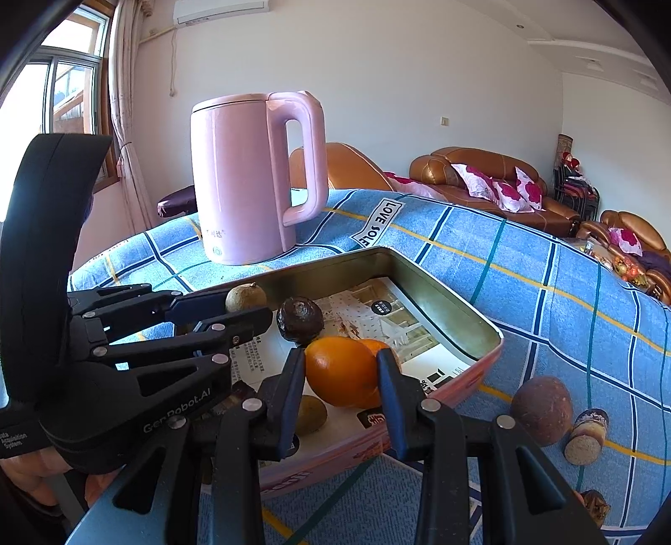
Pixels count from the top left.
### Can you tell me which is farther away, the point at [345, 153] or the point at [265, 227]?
the point at [345, 153]

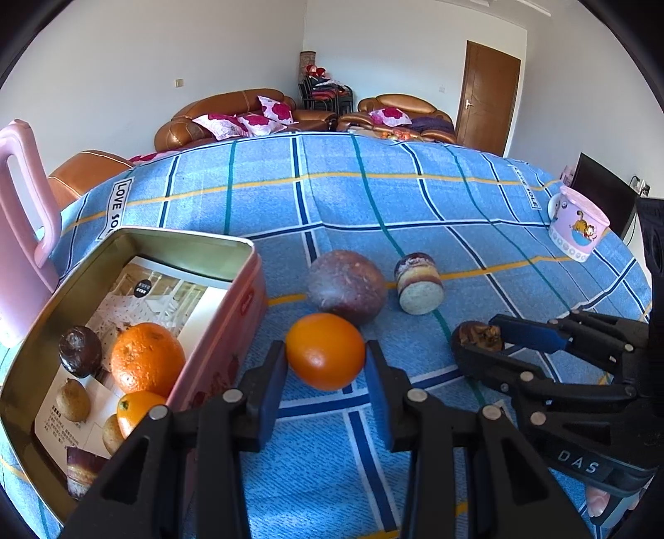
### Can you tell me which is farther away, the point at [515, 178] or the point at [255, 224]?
the point at [515, 178]

